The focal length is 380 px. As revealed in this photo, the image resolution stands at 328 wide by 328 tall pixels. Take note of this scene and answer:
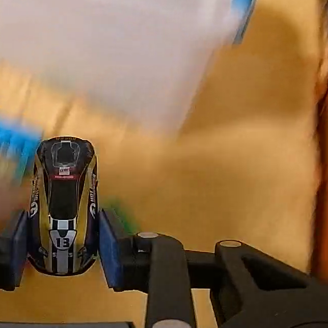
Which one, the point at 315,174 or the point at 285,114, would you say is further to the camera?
the point at 285,114

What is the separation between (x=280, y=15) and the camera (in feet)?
1.505

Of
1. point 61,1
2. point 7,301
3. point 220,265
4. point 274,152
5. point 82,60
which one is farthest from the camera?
point 274,152

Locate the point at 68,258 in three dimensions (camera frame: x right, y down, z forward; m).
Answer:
(-0.030, 0.031, 0.118)

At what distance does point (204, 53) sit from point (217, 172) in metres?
0.107

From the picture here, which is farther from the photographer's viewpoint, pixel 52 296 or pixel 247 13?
pixel 247 13

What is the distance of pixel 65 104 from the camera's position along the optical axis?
359mm

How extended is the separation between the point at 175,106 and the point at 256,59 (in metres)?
0.187

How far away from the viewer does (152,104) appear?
0.335 meters

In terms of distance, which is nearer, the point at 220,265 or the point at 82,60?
the point at 220,265

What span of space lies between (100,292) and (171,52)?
0.183m

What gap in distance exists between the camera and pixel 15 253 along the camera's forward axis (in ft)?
0.314

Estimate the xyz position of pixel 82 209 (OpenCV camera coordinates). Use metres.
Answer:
(-0.026, 0.015, 0.120)

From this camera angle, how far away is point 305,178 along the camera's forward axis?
0.344 metres

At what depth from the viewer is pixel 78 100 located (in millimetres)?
368

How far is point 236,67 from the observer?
45.5cm

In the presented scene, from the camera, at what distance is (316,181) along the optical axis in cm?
34.7

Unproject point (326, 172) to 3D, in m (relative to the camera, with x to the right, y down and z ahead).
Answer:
(0.180, 0.012, 0.389)

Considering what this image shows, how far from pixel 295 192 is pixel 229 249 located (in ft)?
0.843

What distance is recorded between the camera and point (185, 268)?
0.277 ft

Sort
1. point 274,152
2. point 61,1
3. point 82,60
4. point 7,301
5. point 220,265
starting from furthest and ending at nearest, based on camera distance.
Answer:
point 274,152 > point 82,60 > point 61,1 > point 7,301 > point 220,265

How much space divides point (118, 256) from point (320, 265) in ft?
0.882

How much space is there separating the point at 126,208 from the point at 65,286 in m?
0.078
